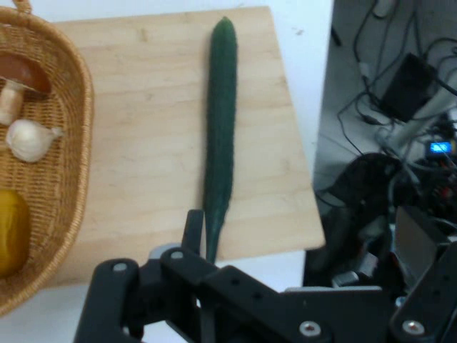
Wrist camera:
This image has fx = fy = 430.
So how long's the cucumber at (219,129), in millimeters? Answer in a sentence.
Tip to tip, the cucumber at (219,129) measures about 328mm.
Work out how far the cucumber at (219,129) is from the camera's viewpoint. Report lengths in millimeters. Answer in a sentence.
In this image, the depth of the cucumber at (219,129) is roughly 530mm.
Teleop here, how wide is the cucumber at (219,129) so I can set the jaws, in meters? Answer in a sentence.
For the cucumber at (219,129), the width is 0.035m.
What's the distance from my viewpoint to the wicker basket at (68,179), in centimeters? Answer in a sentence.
From the lens, the wicker basket at (68,179) is about 51.8cm away.
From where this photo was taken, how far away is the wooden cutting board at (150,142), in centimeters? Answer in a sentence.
The depth of the wooden cutting board at (150,142) is 55.4cm.
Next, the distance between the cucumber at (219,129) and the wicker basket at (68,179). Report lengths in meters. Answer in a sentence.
Between the cucumber at (219,129) and the wicker basket at (68,179), the distance is 0.190m.
